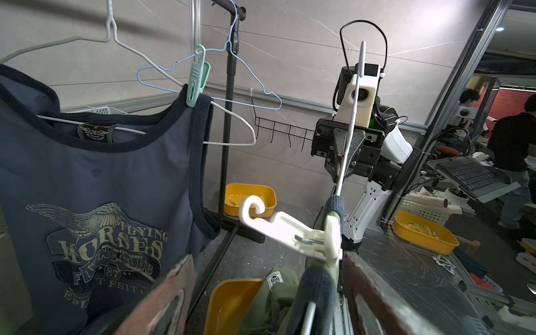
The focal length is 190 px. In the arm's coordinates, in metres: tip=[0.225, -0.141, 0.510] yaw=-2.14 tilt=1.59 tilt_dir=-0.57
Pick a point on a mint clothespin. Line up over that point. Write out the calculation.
Mint clothespin: at (200, 71)
Spot straight below the gripper: (267, 266)
Error right in the image ≈ -0.092 m
Error up in the image ≈ 0.193 m
Image right, in the arm's axes = (cos(yaw), sin(yaw)) = (cos(-2.14), sin(-2.14)) = (-0.539, -0.842)
Image up, in the arm's axes = (-sin(yaw), cos(yaw)) = (0.842, -0.539)
Move = error right × image right + error up × image up = -0.092 × (-0.539, -0.842) + 0.193 × (0.842, -0.539) = (0.212, -0.027) m
Target = tip + move = (0.225, -0.141) + (0.212, -0.027) = (0.437, -0.168) m
Length of the move = √(0.212² + (-0.027)²) = 0.214 m
Lined up already (within 0.02 m)? 0.214 ≥ 0.02, so no
